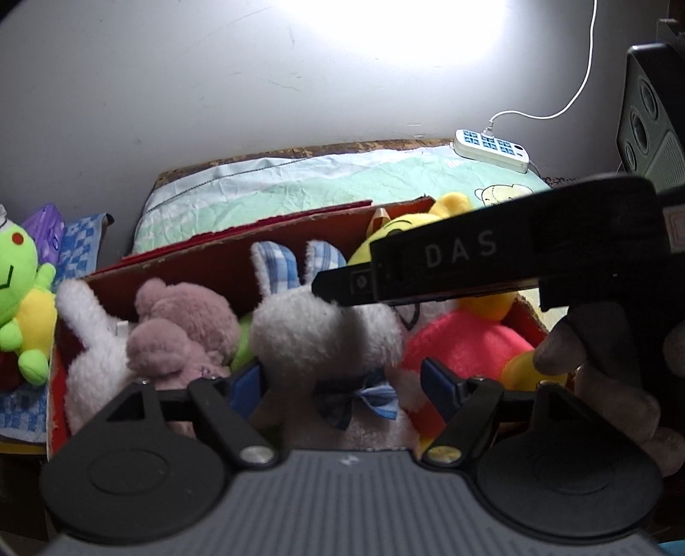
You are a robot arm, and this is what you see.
Of the pair pixel <84, 230> and pixel <495, 276>, the one farther out is pixel <84, 230>.
The actual distance between pixel <163, 226> and pixel <412, 92> is close to 554 mm.
Along the camera's viewing axis, pixel <412, 92> is 590 mm out.
Looking at pixel <130, 94> and pixel <541, 254>, what sits nearer the lens is pixel <541, 254>.
